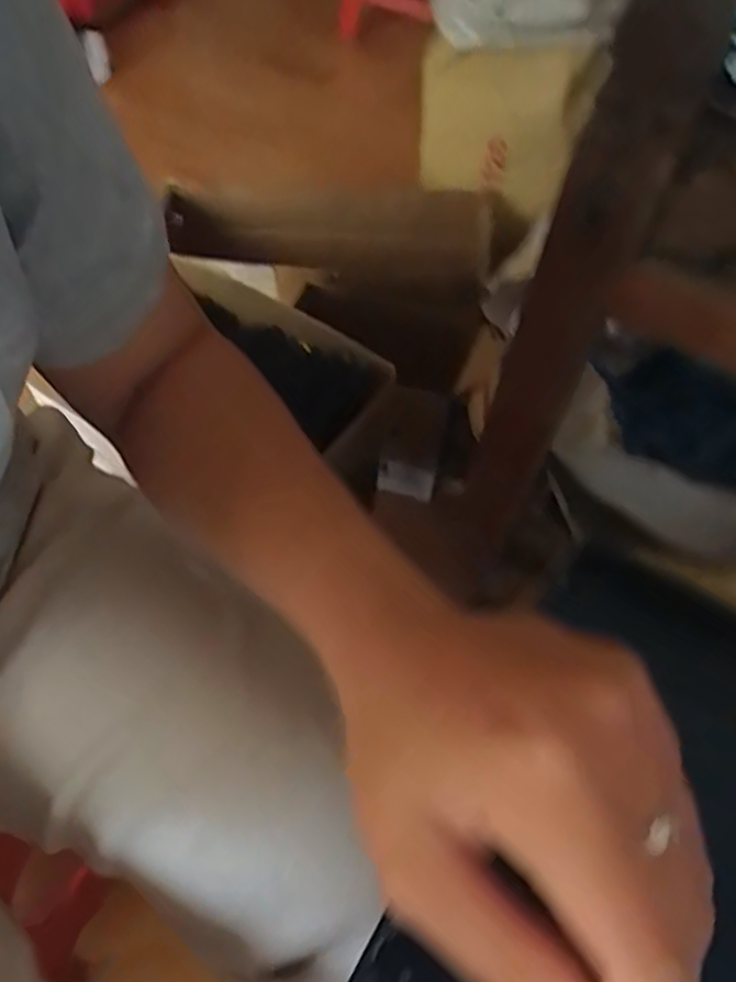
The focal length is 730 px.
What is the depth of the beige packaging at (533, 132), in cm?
100.9
